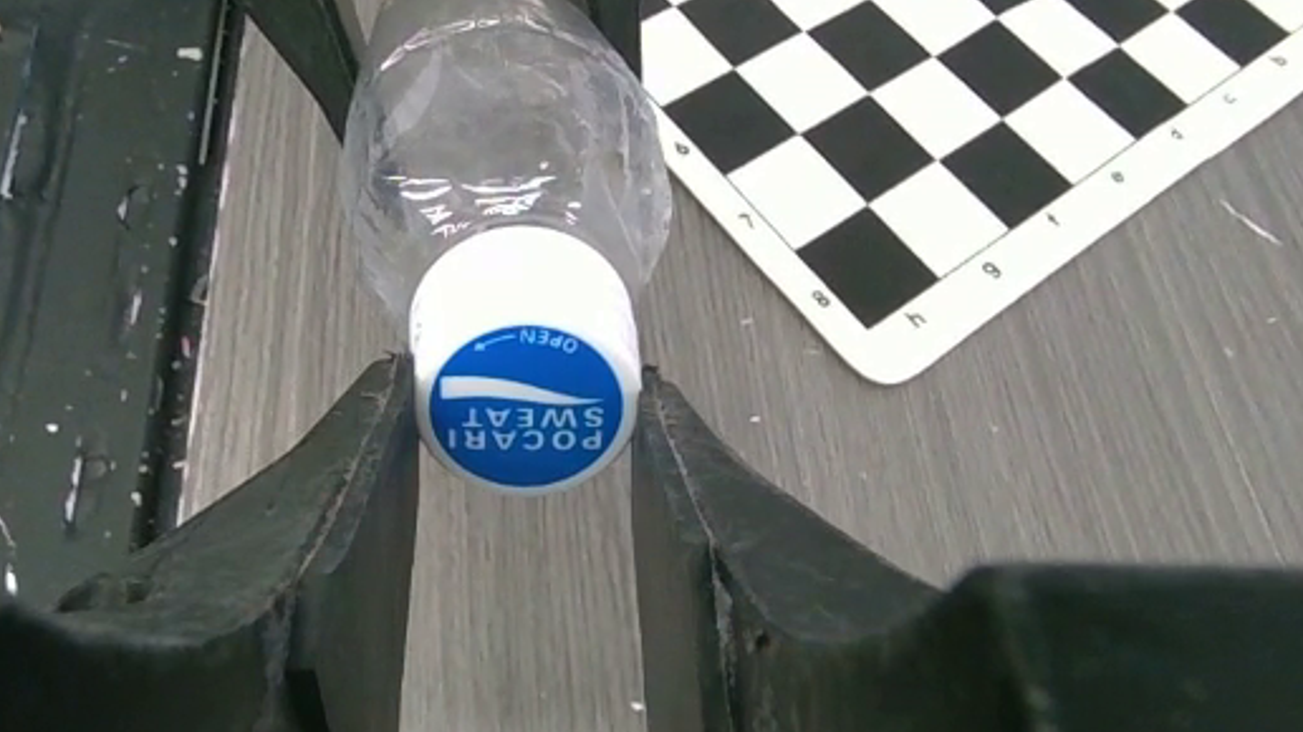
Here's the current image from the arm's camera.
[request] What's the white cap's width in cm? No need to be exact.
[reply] 3 centimeters
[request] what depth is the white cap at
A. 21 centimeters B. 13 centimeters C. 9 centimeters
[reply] B. 13 centimeters
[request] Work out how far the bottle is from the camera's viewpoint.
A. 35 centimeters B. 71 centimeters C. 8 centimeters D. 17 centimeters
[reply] D. 17 centimeters
